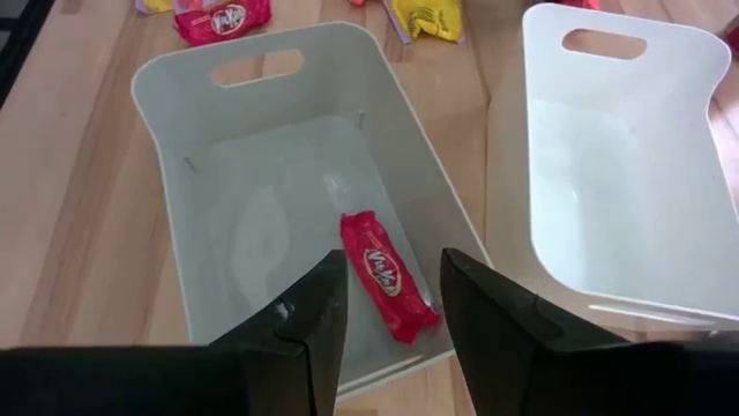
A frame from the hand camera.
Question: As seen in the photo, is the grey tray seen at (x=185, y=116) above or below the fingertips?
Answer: Above

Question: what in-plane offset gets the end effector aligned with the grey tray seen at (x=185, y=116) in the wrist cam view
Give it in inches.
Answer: Left: 5 inches, then up: 1 inch

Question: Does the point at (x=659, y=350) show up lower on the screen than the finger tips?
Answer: Yes

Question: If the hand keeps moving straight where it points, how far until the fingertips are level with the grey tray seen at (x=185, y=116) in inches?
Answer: Approximately 6 inches

